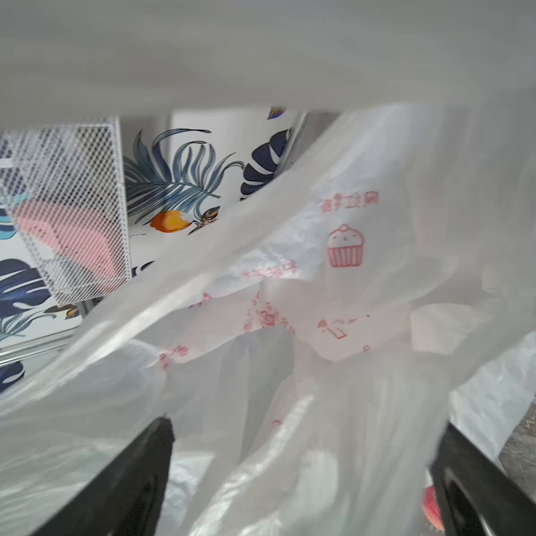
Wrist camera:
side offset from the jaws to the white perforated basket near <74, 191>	left: 26.0 cm
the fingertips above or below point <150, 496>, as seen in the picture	above
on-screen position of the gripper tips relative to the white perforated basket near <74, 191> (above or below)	below
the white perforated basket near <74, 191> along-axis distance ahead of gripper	27.4 cm
